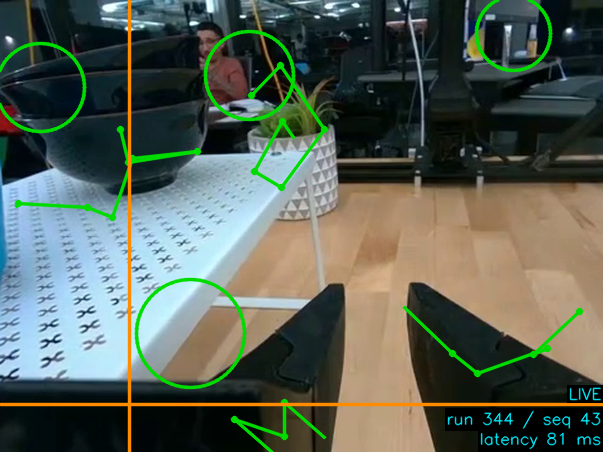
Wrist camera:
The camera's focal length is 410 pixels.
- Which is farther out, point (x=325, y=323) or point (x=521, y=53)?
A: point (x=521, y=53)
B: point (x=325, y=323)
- A
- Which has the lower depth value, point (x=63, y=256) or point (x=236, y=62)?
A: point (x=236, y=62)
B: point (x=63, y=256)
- B
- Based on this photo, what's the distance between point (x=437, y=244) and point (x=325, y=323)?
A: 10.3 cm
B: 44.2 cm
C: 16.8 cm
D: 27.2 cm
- B
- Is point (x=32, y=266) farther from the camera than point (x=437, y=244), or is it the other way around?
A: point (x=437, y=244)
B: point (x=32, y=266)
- A
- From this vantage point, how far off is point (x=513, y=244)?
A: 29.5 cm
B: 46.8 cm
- B
